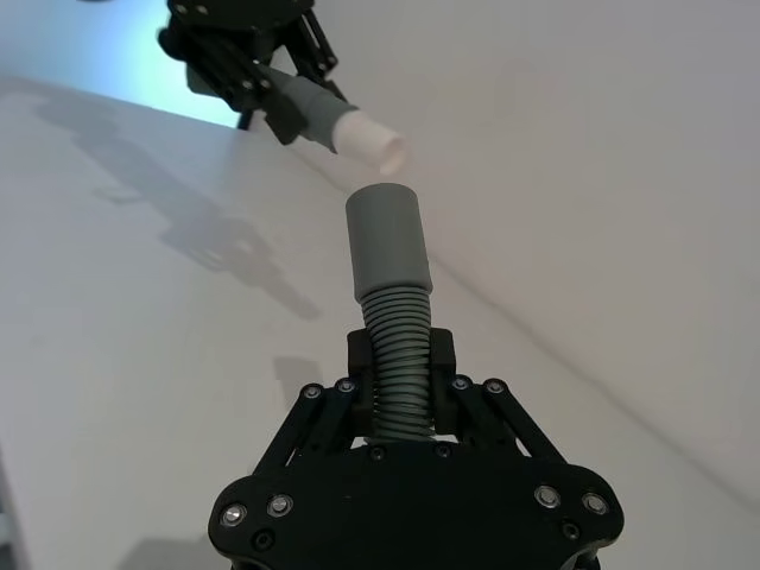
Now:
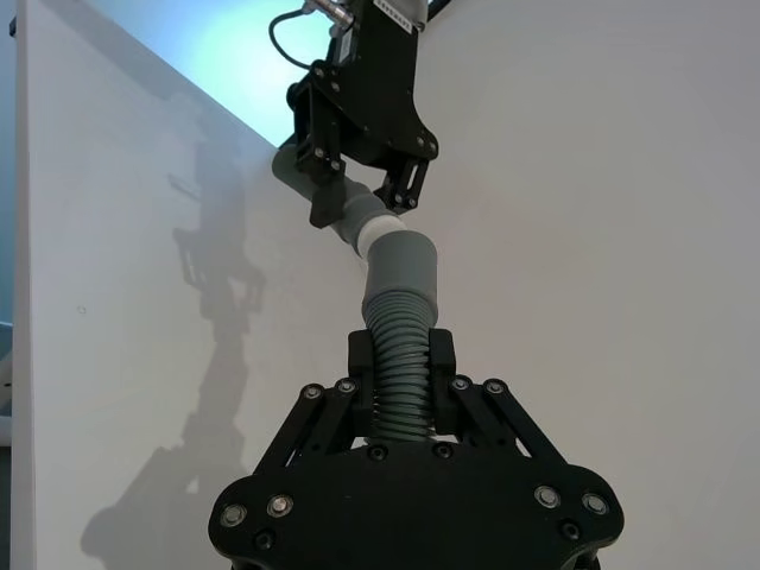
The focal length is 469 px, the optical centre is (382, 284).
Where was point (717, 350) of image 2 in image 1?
[728, 121]
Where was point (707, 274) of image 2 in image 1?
[688, 45]
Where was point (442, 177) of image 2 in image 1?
[378, 81]
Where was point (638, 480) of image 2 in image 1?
[692, 292]
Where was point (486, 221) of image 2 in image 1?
[438, 104]
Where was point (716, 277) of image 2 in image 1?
[699, 42]
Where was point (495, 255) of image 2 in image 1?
[461, 134]
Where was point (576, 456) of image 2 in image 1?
[620, 297]
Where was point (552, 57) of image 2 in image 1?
out of view
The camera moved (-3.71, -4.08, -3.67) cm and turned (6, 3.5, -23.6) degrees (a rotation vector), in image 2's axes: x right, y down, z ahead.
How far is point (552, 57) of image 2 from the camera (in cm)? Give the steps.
Same point in image 1: out of view, so can't triangulate
Depth by eye ≈ 68.4 cm
